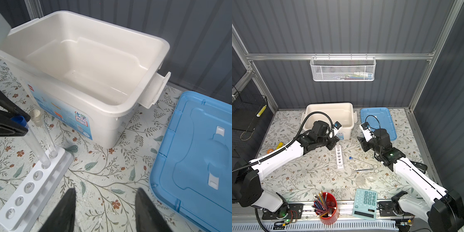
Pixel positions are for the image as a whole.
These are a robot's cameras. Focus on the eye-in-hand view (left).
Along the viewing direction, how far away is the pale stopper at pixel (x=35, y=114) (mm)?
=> Approximately 193 mm.
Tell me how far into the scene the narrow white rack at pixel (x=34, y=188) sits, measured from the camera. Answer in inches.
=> Approximately 9.6 in.
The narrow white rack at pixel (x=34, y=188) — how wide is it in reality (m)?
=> Approximately 0.061 m.
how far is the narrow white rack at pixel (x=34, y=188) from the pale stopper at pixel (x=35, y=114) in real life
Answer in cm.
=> Approximately 13.4 cm.
